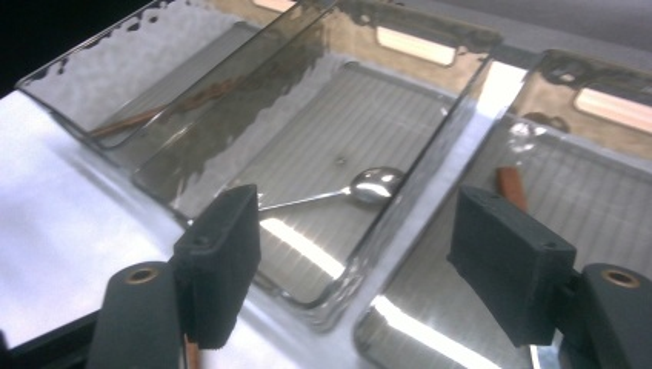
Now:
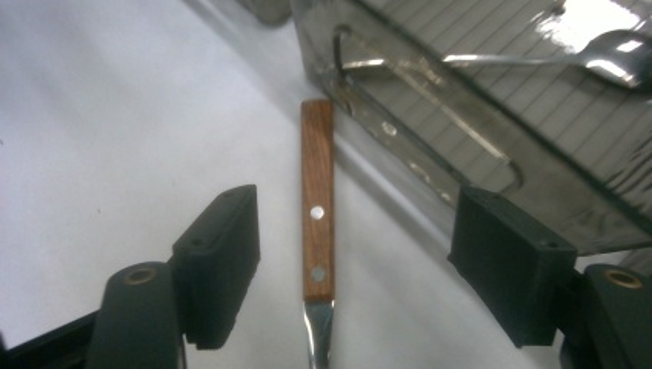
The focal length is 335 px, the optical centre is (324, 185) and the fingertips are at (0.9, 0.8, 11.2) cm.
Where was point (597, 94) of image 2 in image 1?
[366, 209]
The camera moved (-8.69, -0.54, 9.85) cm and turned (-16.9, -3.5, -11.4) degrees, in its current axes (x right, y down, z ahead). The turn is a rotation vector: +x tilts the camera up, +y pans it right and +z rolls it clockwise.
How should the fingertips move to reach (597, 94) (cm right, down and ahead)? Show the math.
Same point in image 1: (366, 209)
Lens distortion: small
Without the rotation = (366, 209) rotated by (16.9, 3.5, 11.4) degrees = (392, 120)
Parallax in x = 392 − 597 = -205 px
Pixels from centre = 392 − 324 = 68 px
Depth = (focal length × move right − pixels from centre × move ahead) ÷ parallax = (335 × (-8.69) − 68 × 9.85) ÷ (-205) = (-2911.15 − 669.8) ÷ (-205) = -3580.95 ÷ (-205) = 17.5 cm
Right of the camera = (x − centre x) × depth ÷ focal length = (597 − 324) × 17.5 ÷ 335 = 14.3 cm
Down from the camera = (y − centre y) × depth ÷ focal length = (94 − 185) × 17.5 ÷ 335 = -4.8 cm
Offset = (right, down, depth) − fingertips = (14.3, -4.8, 17.5) − (0.9, 0.8, 11.2) = (13.4, -5.6, 6.3) cm
If I closed now, would that point be between the fingertips? no
